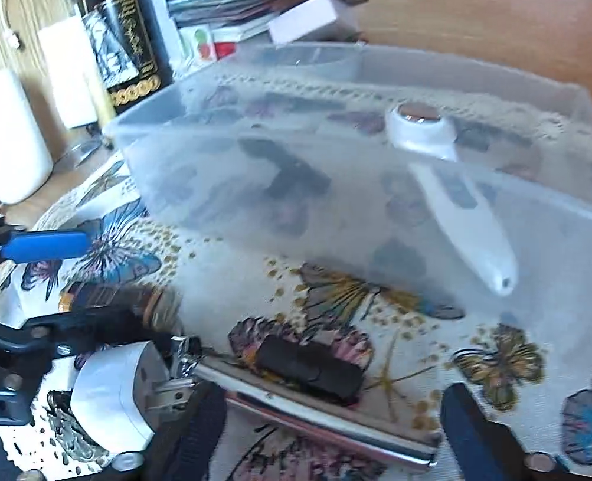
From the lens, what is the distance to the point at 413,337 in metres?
0.140

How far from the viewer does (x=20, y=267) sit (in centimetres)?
20.0

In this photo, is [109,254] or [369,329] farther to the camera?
[109,254]

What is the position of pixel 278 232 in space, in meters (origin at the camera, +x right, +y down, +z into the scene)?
(-0.008, -0.004, 0.174)

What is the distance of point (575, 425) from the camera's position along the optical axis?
9.8 cm

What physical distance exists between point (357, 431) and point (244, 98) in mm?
320

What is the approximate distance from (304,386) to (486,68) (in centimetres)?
22.1

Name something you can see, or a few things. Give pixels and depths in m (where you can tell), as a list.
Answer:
- silver metal bar [318, 415]: 0.115 m
- wine bottle [117, 26]: 0.272 m
- clear plastic bin [283, 173]
- white cube charger [117, 398]: 0.102 m

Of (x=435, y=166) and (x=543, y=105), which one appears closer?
(x=435, y=166)

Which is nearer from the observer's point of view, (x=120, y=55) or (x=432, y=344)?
(x=432, y=344)

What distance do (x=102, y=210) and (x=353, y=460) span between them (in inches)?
9.51

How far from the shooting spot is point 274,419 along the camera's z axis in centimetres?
12.0

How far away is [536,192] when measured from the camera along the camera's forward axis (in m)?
0.093

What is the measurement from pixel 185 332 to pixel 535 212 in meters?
0.151

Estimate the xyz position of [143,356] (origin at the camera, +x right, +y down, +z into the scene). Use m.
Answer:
(-0.056, 0.040, 0.120)

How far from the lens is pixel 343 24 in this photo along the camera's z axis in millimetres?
319

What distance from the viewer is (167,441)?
0.073 meters

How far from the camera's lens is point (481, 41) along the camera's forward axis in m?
0.300
